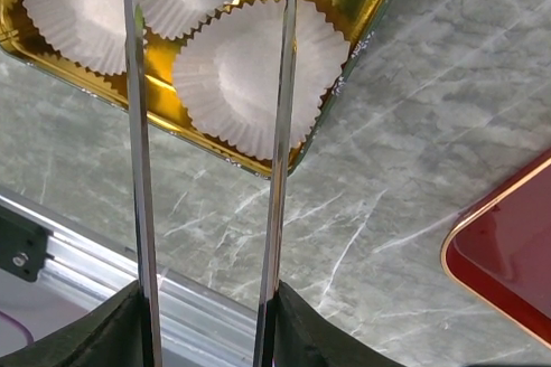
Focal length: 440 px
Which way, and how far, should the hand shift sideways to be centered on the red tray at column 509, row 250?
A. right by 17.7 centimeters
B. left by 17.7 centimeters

A. right by 17.7 centimeters

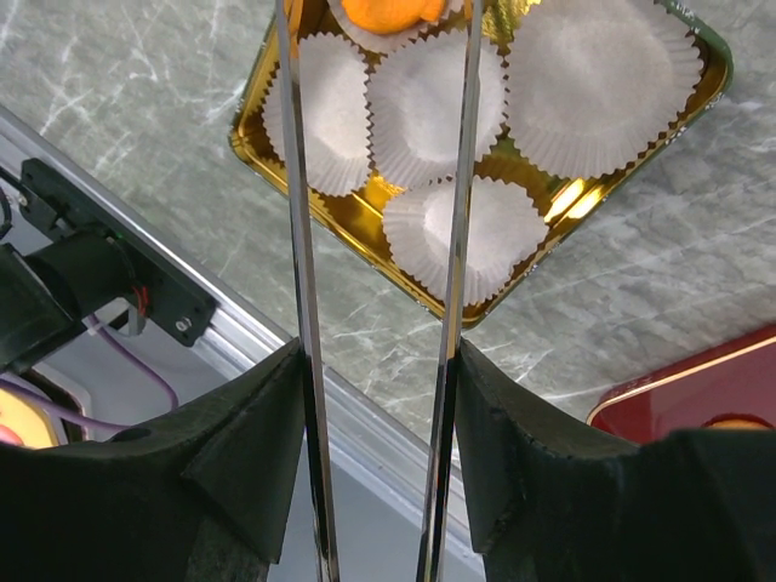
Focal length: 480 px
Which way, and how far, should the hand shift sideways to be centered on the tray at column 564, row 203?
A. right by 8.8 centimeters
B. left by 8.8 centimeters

A. right by 8.8 centimeters

